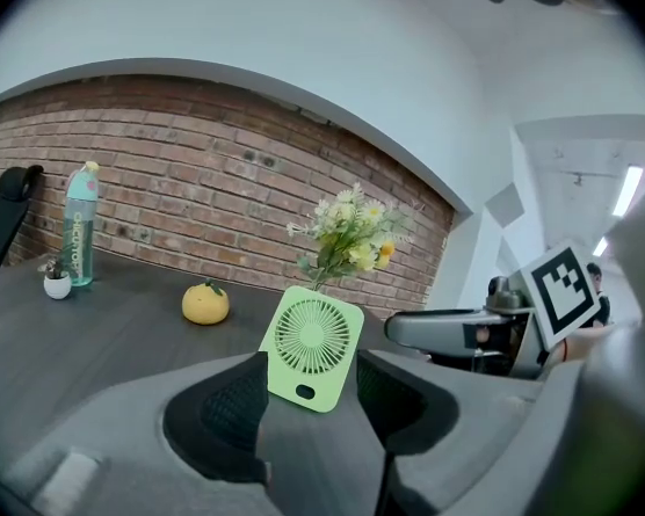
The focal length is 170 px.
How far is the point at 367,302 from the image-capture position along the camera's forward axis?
0.813 meters

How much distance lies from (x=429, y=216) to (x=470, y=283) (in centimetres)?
45.6

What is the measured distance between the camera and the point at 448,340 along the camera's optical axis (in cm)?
10.7

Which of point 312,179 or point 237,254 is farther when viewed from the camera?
point 312,179

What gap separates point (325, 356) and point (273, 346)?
7.9 cm

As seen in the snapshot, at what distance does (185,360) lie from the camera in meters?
0.201

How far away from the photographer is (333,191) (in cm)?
65.9

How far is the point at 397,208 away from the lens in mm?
782

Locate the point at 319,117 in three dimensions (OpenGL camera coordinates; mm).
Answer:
(-9, 547, -581)

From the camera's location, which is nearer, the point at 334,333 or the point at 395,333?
the point at 395,333

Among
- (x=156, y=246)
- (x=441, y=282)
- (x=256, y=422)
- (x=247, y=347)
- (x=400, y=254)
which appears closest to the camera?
(x=256, y=422)

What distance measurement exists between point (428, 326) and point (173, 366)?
1.053ft

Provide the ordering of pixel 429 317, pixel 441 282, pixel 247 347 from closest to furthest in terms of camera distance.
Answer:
pixel 429 317
pixel 247 347
pixel 441 282

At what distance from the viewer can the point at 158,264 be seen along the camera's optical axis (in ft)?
1.552

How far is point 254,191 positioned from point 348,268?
1.435 ft

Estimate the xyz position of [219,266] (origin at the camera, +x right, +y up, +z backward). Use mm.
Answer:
(-357, -26, -556)

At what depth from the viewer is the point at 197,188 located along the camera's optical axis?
1.602 ft

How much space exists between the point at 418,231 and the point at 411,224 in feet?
0.224

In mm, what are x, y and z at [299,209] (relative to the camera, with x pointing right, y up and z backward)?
(-82, 179, -626)

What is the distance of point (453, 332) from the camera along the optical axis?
0.106 m

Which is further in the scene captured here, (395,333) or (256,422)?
(395,333)

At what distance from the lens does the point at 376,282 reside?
811 mm
